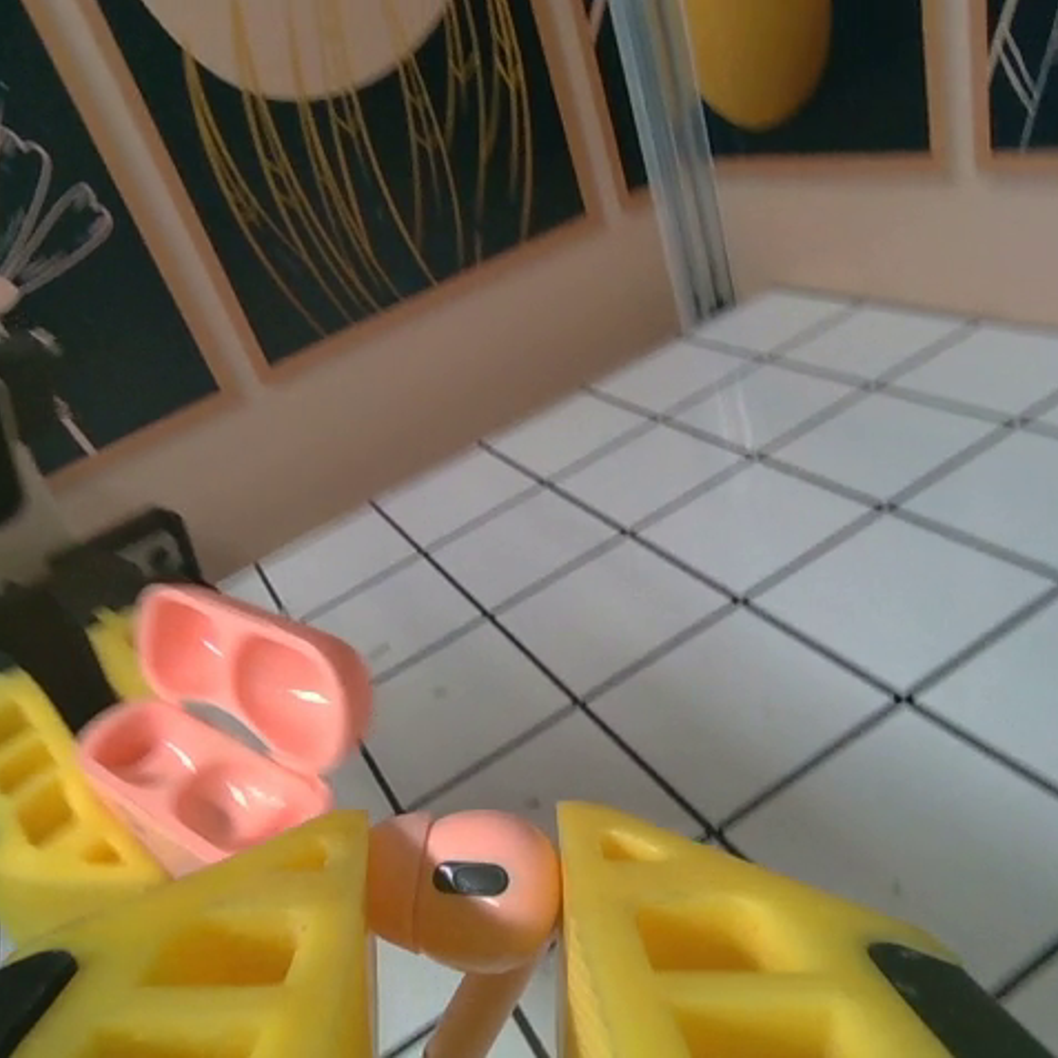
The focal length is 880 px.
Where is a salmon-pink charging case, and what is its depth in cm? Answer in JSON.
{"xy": [200, 792], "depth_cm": 14.7}
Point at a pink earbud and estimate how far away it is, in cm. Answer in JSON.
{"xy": [466, 886], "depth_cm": 8.3}
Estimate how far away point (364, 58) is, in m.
0.649
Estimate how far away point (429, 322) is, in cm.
73.8
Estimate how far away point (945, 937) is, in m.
0.280
